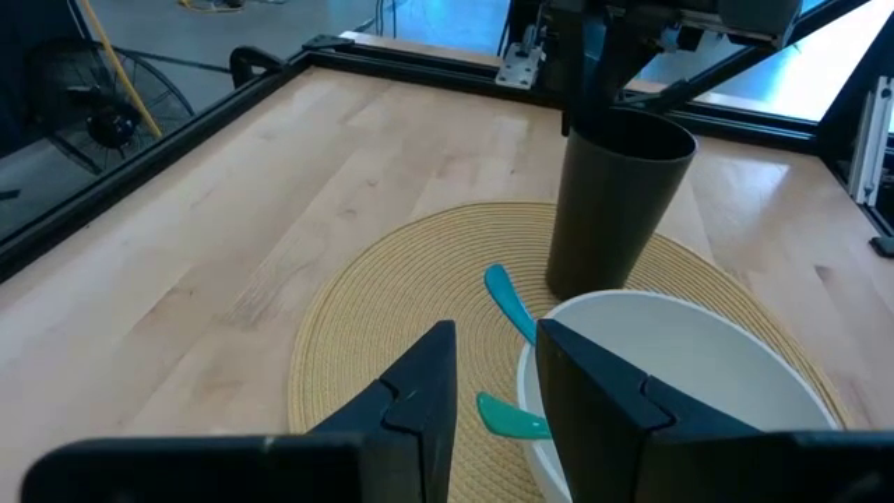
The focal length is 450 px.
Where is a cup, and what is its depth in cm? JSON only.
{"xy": [640, 179], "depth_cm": 25.9}
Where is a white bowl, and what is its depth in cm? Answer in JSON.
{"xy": [662, 333], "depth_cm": 26.7}
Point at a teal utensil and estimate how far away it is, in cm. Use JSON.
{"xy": [510, 424], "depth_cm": 18.4}
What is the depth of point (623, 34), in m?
0.254
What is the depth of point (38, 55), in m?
1.375
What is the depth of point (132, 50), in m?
2.679
